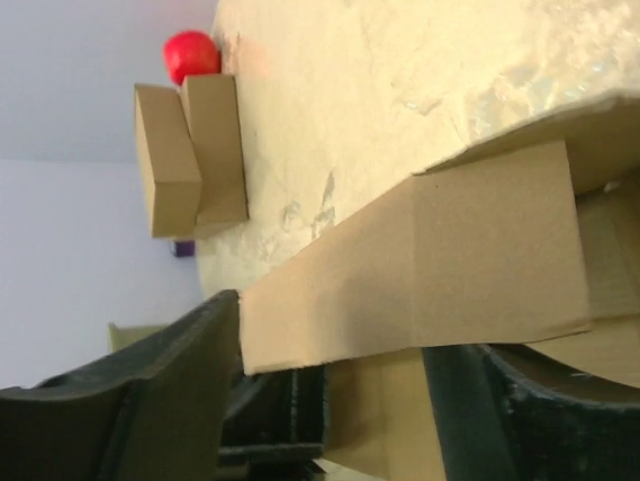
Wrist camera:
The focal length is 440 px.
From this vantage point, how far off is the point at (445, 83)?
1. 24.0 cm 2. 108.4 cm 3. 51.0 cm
1

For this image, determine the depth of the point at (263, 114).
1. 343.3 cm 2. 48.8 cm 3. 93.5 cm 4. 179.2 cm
2

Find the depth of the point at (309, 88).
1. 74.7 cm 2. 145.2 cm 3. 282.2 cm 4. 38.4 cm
4

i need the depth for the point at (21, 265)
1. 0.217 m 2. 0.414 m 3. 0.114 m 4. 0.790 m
4

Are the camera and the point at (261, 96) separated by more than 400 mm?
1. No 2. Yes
2

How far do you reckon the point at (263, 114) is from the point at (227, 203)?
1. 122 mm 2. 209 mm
1

